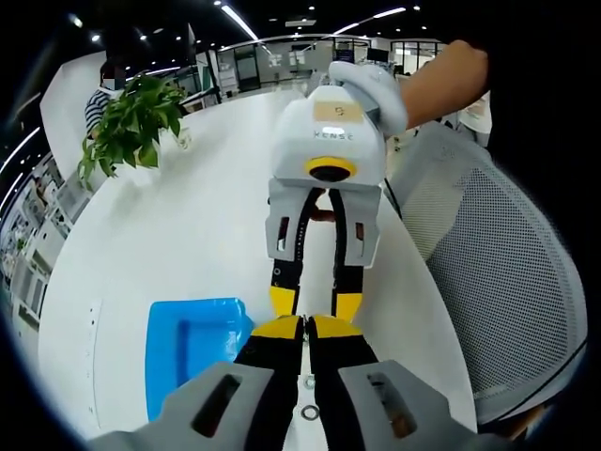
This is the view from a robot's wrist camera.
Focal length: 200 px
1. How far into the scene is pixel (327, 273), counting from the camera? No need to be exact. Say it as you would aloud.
Two hundred forty-five millimetres.
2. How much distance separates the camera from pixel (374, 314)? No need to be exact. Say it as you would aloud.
Two hundred two millimetres.
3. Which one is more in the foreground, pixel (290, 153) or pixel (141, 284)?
Pixel (290, 153).
